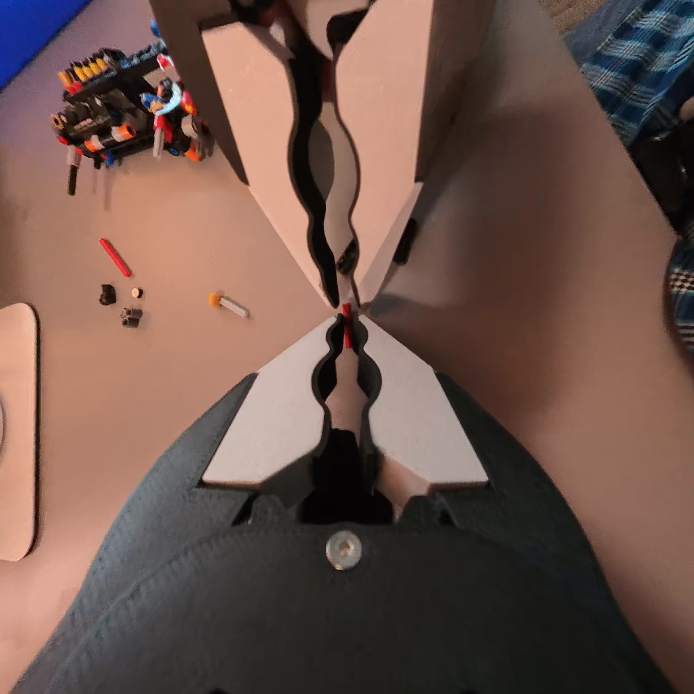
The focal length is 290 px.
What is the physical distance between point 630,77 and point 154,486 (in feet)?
1.144

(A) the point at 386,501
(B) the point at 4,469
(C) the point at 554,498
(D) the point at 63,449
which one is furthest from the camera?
(B) the point at 4,469

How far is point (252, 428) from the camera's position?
0.076 m

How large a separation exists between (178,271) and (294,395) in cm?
17.7

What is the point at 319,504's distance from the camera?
0.157 metres

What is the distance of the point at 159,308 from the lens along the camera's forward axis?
0.213 meters

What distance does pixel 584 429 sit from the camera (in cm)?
12.1

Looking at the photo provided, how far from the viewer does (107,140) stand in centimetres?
22.0

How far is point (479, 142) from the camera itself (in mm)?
143

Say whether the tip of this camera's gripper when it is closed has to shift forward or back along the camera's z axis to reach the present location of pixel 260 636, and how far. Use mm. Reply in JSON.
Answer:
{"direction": "back", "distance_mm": 111}

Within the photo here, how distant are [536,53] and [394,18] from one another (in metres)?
0.115

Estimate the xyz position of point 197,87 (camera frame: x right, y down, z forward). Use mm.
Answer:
(-48, -83, 93)

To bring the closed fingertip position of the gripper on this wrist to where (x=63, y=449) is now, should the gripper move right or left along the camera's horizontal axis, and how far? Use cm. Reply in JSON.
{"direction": "left", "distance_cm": 23.5}

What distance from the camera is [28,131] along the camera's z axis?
0.971 ft

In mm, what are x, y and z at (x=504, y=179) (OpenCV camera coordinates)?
(74, -80, 138)

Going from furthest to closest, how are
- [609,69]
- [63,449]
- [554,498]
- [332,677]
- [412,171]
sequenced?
[63,449], [609,69], [412,171], [554,498], [332,677]

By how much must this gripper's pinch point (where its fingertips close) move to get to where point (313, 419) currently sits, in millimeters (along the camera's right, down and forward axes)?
(-9, 35, -73)

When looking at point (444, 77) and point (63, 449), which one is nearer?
point (444, 77)

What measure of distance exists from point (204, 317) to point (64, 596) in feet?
0.821

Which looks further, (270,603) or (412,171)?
(412,171)

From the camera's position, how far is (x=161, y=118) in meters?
0.185

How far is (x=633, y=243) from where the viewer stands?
11.9 centimetres

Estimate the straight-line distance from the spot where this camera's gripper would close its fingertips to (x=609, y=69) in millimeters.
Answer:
267

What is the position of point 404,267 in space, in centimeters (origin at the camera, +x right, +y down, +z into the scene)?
(3.0, -4.2, 15.2)

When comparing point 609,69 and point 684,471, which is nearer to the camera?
point 684,471

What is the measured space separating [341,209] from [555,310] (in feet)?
0.395

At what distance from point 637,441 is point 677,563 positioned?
45mm
